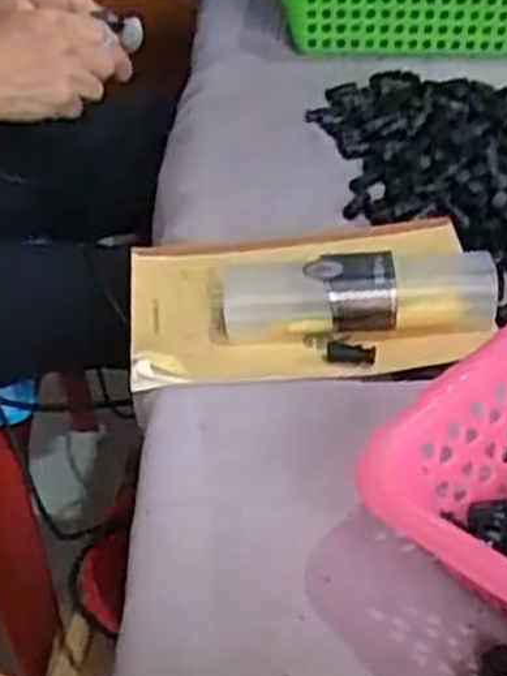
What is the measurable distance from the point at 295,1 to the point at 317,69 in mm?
57

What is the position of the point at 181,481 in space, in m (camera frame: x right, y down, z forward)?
(-0.034, 0.068, 0.440)

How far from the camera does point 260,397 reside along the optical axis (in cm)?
50.1

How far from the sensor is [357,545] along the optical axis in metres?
0.41

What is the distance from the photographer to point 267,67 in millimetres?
896

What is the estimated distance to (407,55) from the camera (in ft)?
2.96

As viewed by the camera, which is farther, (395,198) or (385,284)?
(395,198)

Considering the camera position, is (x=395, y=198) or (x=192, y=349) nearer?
(x=192, y=349)

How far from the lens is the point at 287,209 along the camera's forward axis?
735 mm

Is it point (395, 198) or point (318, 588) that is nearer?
point (318, 588)

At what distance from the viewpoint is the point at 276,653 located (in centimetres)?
35.9

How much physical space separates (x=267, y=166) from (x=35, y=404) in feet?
0.91

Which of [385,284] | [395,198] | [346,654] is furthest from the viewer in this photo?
[395,198]

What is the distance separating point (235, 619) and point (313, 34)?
665 millimetres

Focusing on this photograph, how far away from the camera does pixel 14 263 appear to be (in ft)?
2.71

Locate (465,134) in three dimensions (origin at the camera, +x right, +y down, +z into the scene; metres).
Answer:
(0.160, -0.148, 0.721)

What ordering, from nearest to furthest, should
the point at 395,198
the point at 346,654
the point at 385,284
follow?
the point at 346,654, the point at 385,284, the point at 395,198

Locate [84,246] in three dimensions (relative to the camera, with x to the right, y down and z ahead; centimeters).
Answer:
(-14.2, -7.3, 82.8)

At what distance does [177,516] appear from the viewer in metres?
0.42

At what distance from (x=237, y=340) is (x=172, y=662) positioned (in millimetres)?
228

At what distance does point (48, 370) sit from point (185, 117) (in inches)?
9.40

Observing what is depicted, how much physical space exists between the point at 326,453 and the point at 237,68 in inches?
20.07

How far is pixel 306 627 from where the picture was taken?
1.214 ft
